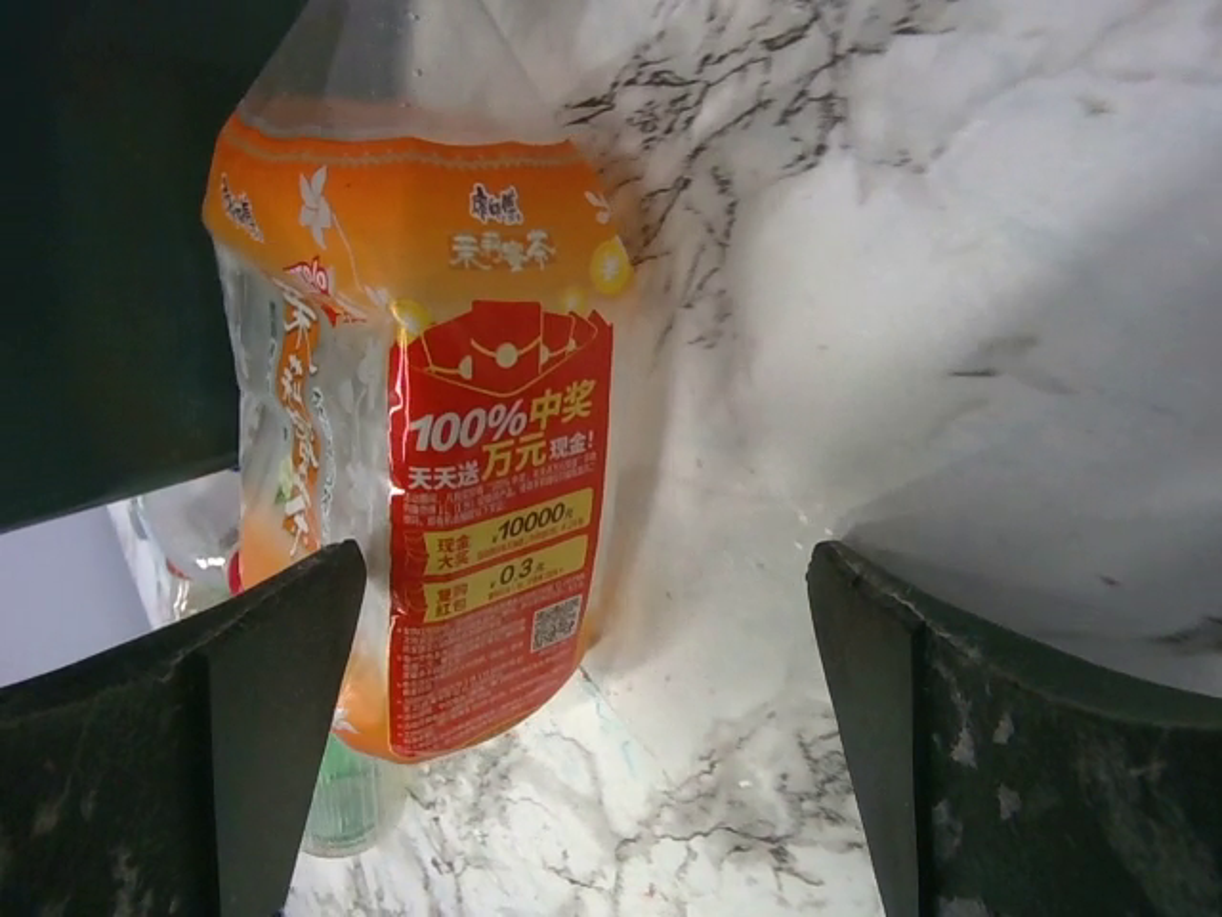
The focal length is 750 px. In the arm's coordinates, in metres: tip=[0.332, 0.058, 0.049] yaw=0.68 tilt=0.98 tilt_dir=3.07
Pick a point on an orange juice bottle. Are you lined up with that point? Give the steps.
Orange juice bottle: at (426, 272)
Going straight down, the gripper lands at: (710, 517)
Gap right in the image ≈ -0.015 m
Gap up in the image ≈ 0.057 m
Image right, in the arm's axes = (cos(yaw), sin(yaw)) = (cos(0.68), sin(0.68)) = (0.778, 0.629)
Image up, in the arm's axes = (-sin(yaw), cos(yaw)) = (-0.629, 0.778)
Move = gap right * image right + gap up * image up = -0.015 * (0.778, 0.629) + 0.057 * (-0.629, 0.778) = (-0.048, 0.035) m
Goal = tip + move = (0.332, 0.058) + (-0.048, 0.035) = (0.284, 0.093) m
Length of the move = sqrt((-0.048)^2 + 0.035^2) = 0.059 m
Lined up (within 0.02 m)? 0.059 >= 0.02, so no
